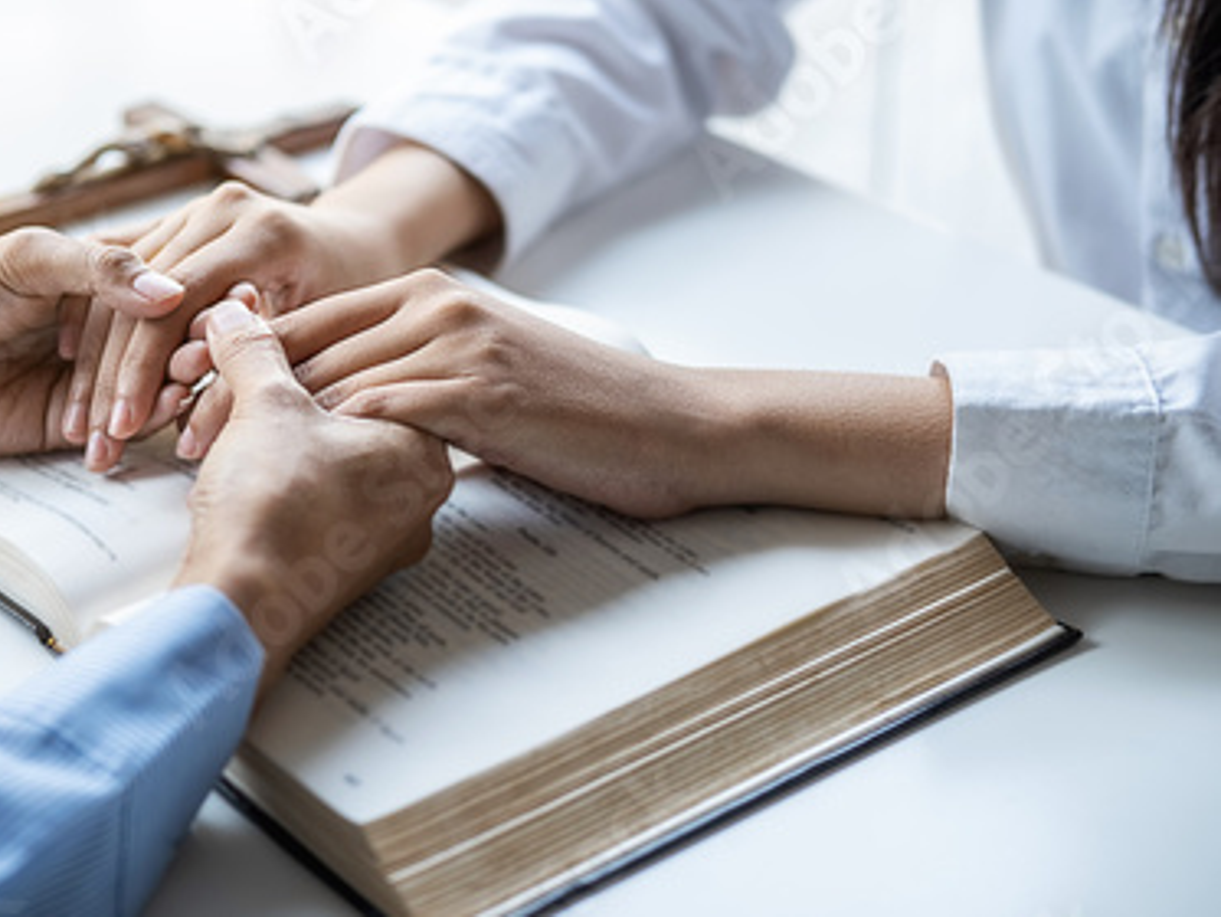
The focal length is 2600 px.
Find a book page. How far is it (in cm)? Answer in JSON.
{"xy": [545, 633], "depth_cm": 64.9}
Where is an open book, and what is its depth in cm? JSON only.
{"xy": [522, 663], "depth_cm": 63.8}
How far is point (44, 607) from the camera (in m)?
0.681
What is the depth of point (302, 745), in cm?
61.3
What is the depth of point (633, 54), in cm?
91.8
